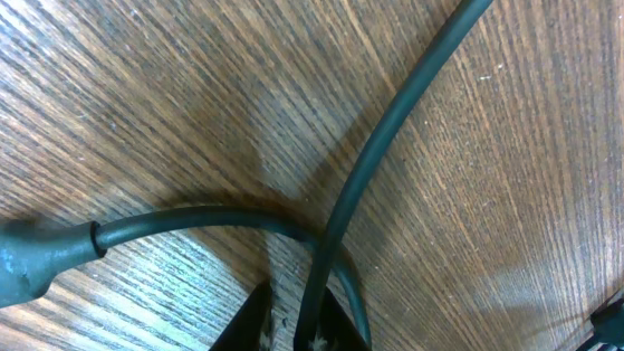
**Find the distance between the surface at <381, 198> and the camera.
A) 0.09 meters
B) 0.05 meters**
A

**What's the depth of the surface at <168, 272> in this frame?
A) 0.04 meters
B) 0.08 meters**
B

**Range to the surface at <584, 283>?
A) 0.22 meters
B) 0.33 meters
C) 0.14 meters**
C

